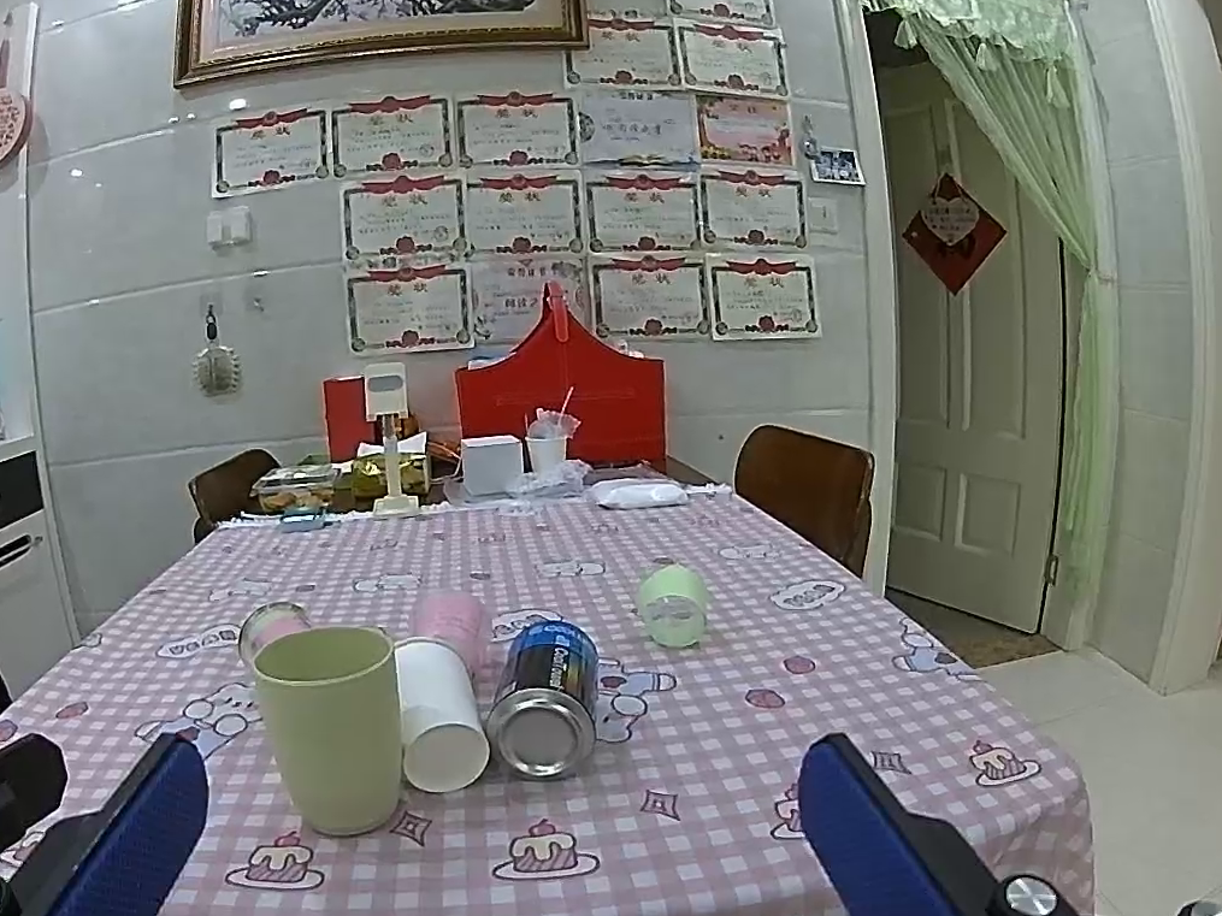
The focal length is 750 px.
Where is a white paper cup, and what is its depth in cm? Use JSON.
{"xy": [440, 715], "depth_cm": 42.8}
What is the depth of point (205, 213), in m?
1.53
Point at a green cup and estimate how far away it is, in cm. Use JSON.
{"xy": [331, 730], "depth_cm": 37.0}
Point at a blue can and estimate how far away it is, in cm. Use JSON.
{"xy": [548, 701], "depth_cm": 42.8}
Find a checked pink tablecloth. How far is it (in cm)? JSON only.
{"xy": [720, 770], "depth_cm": 43.8}
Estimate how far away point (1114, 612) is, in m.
1.81
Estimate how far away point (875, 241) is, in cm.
159.9
